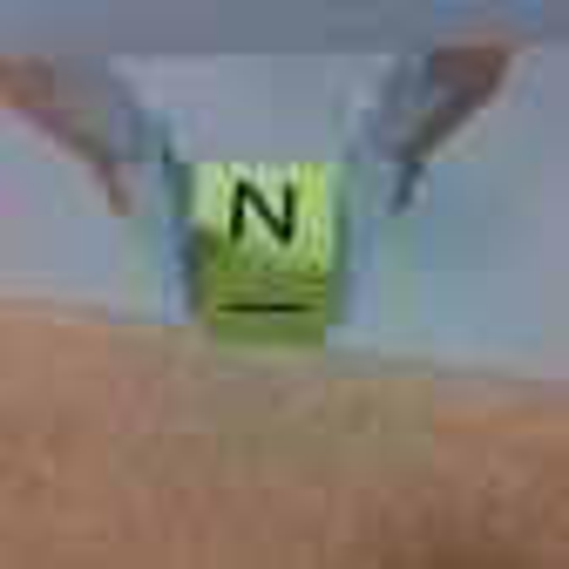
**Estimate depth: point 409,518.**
32.7 centimetres

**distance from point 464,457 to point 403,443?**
3.0 centimetres

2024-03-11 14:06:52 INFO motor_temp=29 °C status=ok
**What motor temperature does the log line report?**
The log line reports a motor temperature of 29 °C.

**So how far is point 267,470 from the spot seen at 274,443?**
1.5 centimetres

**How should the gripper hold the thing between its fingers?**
Squeeze it gently by opposite sides

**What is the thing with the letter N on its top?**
A toy letter block

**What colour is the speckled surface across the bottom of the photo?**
Tan or light brown

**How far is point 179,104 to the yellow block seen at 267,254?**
16.1 centimetres

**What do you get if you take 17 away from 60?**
43

